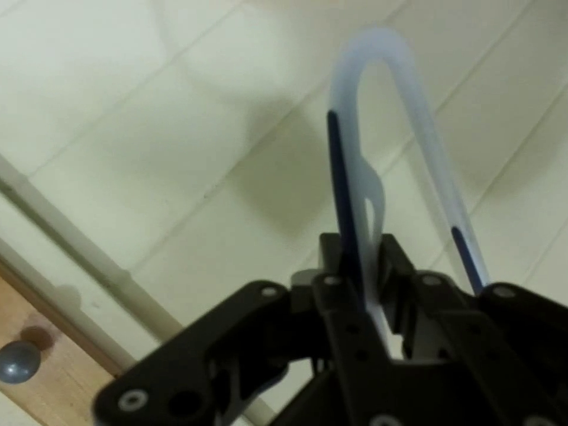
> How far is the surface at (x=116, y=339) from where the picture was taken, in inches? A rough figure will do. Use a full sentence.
The surface at (x=116, y=339) lies at roughly 10 in from the camera.
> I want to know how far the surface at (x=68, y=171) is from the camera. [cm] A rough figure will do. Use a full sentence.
The surface at (x=68, y=171) lies at roughly 27 cm from the camera.
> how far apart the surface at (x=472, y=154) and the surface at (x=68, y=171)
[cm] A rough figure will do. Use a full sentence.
The surface at (x=472, y=154) and the surface at (x=68, y=171) sit about 33 cm from each other.
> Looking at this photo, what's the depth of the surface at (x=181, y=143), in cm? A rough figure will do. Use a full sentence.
The depth of the surface at (x=181, y=143) is 30 cm.
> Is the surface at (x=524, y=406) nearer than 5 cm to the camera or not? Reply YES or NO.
NO
